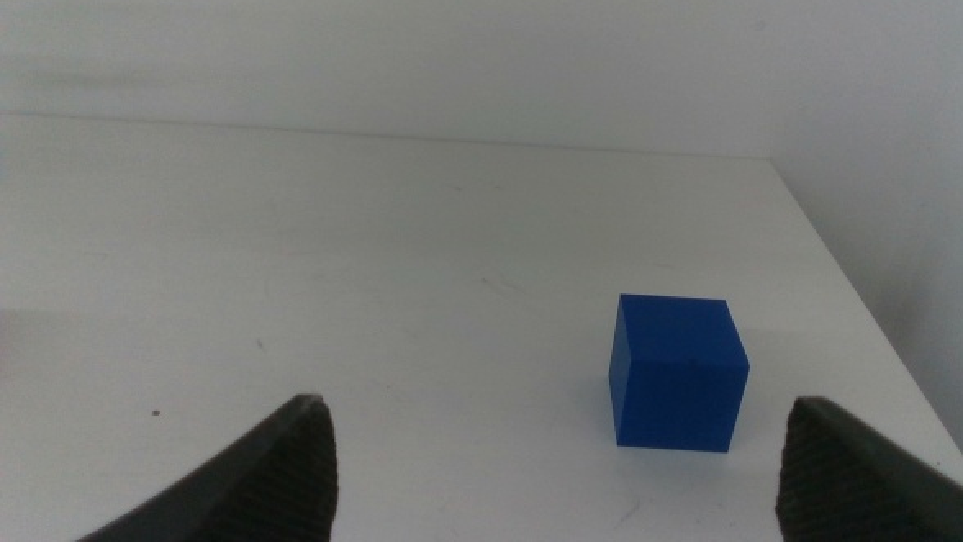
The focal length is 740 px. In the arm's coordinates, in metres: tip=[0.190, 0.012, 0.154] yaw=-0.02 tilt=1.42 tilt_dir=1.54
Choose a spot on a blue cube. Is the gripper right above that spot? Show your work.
Blue cube: at (678, 369)
Going straight down, the gripper lands: below the picture
Error right in the picture ≈ 0.068 m
Error up in the picture ≈ 0.162 m
Picture right, in the arm's axes = (cos(yaw), sin(yaw)) = (cos(-0.02), sin(-0.02)) = (1.000, -0.020)
Picture up, in the arm's axes = (-sin(yaw), cos(yaw)) = (0.020, 1.000)
Move = error right * picture right + error up * picture up = 0.068 * (1.000, -0.020) + 0.162 * (0.020, 1.000) = (0.071, 0.161) m
New position = tip + move = (0.190, 0.012) + (0.071, 0.161) = (0.261, 0.173) m
Length of the move = sqrt(0.071^2 + 0.161^2) = 0.176 m
Lined up (within 0.02 m)? 0.176 >= 0.02, so no
